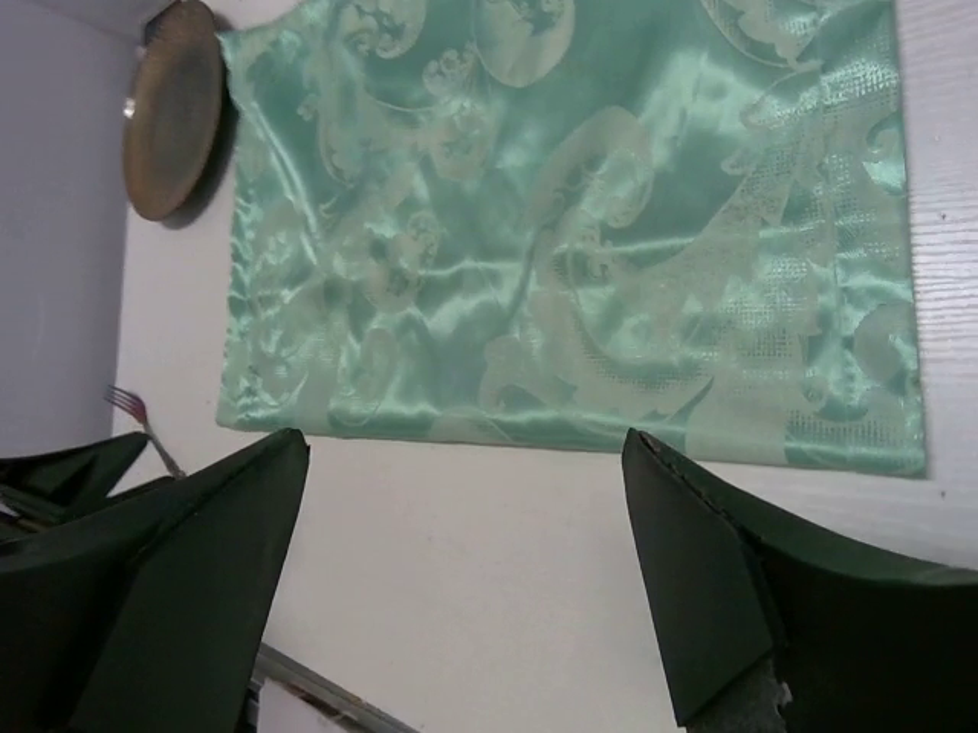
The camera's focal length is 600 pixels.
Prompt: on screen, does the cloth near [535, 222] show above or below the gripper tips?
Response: Above.

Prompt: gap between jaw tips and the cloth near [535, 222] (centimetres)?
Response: Approximately 24.9 cm.

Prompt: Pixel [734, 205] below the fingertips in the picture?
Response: No.

